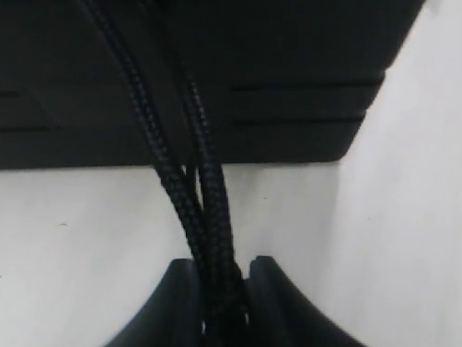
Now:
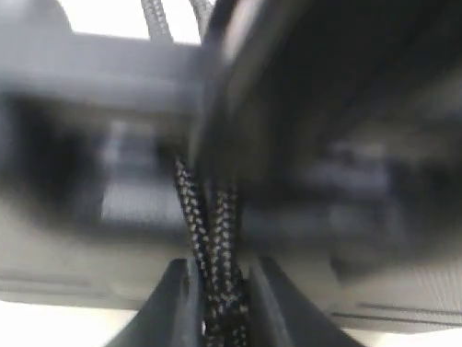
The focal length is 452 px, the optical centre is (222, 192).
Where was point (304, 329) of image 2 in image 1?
on the gripper
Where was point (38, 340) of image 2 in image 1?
[17, 230]
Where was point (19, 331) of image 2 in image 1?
[0, 228]
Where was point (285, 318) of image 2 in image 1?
on the gripper
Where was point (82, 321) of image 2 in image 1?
[49, 208]
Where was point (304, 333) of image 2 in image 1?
on the gripper
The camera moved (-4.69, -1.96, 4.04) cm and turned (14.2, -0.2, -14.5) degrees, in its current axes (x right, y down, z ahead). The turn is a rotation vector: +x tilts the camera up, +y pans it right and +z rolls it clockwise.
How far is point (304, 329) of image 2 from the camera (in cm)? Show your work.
In image 1: it moves with the camera, so can't triangulate
Depth by eye ≈ 7.8 cm
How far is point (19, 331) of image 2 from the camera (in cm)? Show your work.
In image 1: (0, 228)
Lens distortion: small
With the camera's turn undone = (0, 228) rotated by (-14.2, 0.2, 14.5) degrees = (-22, 284)
Shift in y = 284 − 331 = -47 px
Pixels from centre = 284 − 192 = 92 px
Depth = (focal length × move down − pixels from centre × move ahead) ÷ shift = (452 × (-1.96) − 92 × 4.04) ÷ (-47) = (-885.92 − 371.68) ÷ (-47) = -1257.6 ÷ (-47) = 26.8 cm
